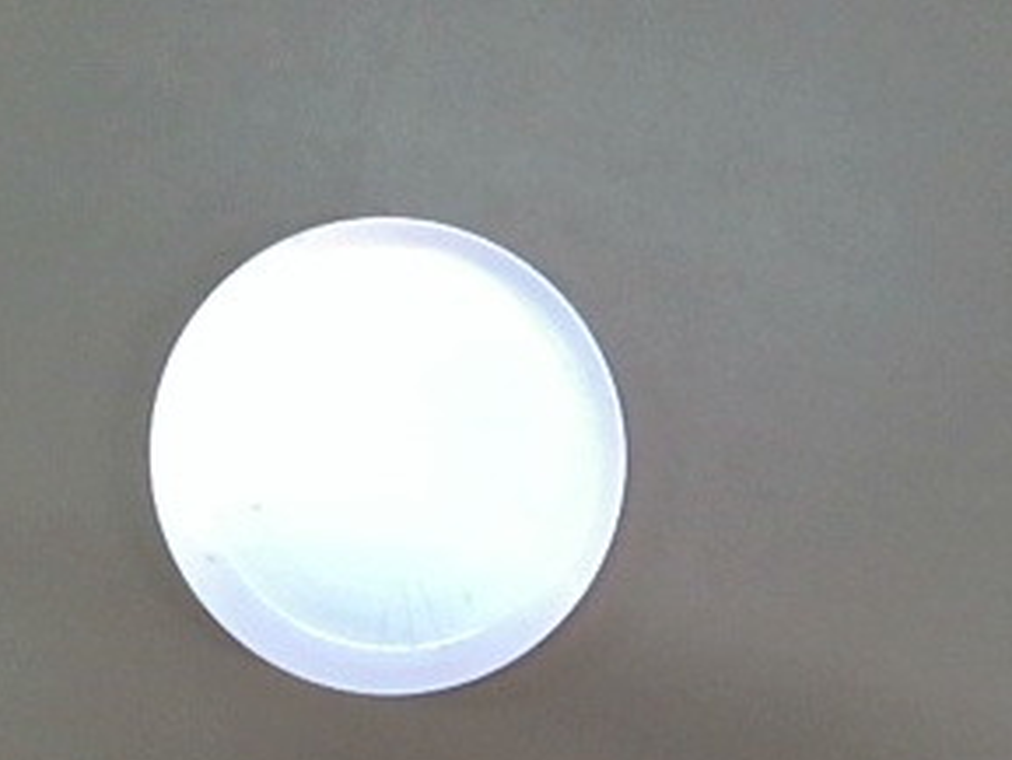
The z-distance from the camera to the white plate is 0.533 m.
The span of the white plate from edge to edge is 0.185 m.
